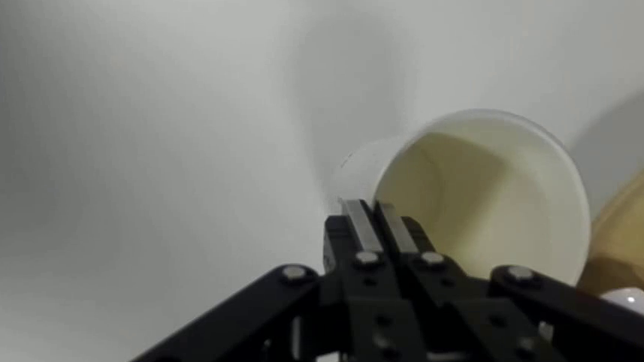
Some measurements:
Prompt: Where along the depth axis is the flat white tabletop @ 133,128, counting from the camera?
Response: 0.364 meters.

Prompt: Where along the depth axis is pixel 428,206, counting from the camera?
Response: 0.269 meters.

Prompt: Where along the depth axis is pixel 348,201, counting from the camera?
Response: 0.173 meters.

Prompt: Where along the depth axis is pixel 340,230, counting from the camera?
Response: 0.164 meters.

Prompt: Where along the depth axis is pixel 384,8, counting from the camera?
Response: 0.359 meters.

